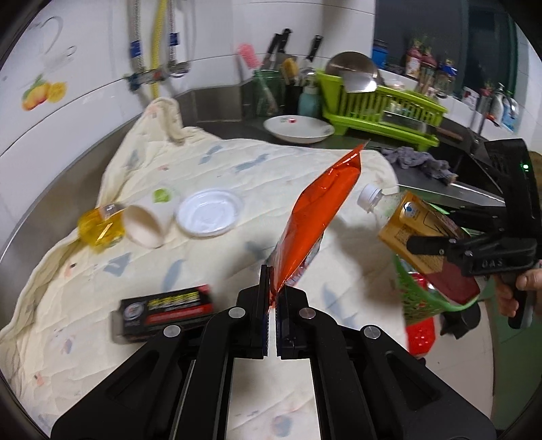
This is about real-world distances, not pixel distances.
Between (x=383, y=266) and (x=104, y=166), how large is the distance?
0.506 meters

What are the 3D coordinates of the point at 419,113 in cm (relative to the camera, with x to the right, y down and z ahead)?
(42.9, -30.7, 43.8)

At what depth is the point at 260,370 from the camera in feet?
0.510

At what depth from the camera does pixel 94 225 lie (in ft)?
0.692

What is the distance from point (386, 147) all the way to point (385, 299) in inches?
18.19

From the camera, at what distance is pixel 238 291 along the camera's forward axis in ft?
0.706

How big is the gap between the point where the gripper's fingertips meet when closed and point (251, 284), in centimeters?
10.1

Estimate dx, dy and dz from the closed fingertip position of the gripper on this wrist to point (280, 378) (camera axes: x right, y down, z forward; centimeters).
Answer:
(0.7, 11.1, 1.9)

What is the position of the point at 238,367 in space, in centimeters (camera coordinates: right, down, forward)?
(-3.2, 13.8, 15.6)

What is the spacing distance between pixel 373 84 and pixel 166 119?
509mm

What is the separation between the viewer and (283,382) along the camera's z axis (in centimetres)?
14.7

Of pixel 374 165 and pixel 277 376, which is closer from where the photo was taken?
pixel 277 376

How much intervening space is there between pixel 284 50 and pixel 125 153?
686 millimetres

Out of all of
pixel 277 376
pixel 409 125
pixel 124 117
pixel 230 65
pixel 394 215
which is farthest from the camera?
pixel 230 65

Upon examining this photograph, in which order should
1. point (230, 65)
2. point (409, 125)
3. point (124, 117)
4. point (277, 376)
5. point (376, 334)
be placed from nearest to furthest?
point (376, 334) < point (277, 376) < point (124, 117) < point (409, 125) < point (230, 65)

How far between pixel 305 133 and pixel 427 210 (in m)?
0.431

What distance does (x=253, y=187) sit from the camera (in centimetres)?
34.3

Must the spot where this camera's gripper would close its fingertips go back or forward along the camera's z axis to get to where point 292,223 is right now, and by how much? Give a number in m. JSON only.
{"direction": "back", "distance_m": 0.024}

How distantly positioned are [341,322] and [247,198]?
22.3 centimetres

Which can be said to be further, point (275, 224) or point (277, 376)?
point (275, 224)

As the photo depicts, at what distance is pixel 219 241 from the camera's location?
0.864 feet

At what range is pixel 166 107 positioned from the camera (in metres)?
0.375

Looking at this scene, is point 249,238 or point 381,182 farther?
point 381,182

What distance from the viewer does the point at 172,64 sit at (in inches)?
15.57

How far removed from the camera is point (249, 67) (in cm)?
54.4

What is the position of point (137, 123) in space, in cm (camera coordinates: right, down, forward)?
(-29.2, -20.6, 34.7)

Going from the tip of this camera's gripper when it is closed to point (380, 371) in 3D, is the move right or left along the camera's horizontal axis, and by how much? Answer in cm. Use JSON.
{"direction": "right", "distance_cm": 3.3}
